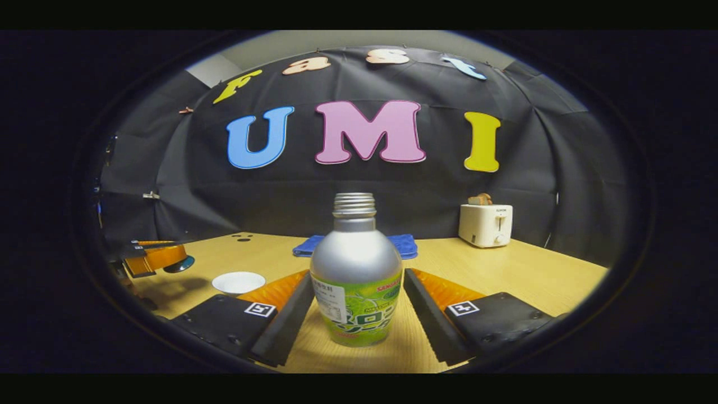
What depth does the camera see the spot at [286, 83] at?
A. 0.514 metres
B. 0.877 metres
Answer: A
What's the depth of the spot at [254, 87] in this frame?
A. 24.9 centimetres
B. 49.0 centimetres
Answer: B
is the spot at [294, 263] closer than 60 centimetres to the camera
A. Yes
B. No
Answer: A
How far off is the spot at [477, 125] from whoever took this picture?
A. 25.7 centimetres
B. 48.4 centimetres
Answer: B
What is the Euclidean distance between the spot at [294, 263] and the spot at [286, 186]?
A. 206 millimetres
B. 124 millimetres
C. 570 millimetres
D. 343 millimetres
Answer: D
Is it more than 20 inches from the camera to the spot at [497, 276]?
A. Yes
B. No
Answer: B
